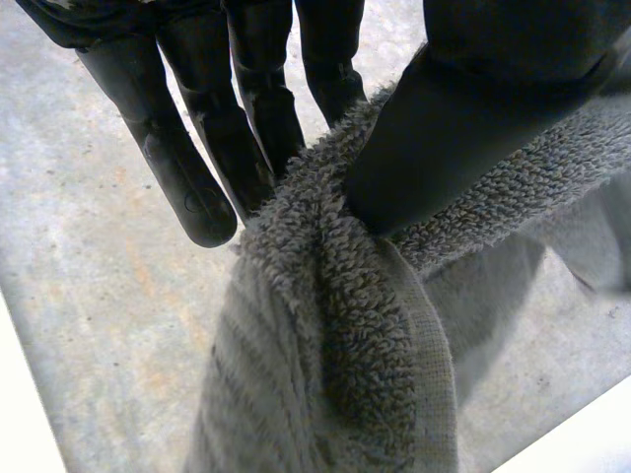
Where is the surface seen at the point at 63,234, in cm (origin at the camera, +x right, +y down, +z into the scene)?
(-45.8, -1.0, 69.5)

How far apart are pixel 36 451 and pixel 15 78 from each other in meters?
0.68

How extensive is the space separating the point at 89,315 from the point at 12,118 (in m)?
0.41

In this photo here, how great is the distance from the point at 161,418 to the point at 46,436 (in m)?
0.17

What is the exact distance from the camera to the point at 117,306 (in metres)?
0.68

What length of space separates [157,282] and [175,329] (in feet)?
0.30

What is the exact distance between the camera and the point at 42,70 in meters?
0.75

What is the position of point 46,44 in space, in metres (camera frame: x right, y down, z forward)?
(-0.535, -0.388, 0.762)

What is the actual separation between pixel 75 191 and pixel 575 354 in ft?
3.24

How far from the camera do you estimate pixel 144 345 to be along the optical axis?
0.67 m

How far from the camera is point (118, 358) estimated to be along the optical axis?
65.9 cm

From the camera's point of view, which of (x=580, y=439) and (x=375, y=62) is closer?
(x=580, y=439)

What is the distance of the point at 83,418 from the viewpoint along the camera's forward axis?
0.63 m

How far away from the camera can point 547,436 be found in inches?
26.72

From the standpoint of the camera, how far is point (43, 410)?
2.052ft

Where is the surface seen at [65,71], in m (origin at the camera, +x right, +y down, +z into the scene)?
(-0.496, -0.333, 0.758)

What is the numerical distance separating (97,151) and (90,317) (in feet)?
1.03

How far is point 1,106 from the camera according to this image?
73.0 cm

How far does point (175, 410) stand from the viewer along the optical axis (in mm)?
648

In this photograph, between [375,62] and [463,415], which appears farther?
[375,62]

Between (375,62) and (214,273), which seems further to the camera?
(375,62)
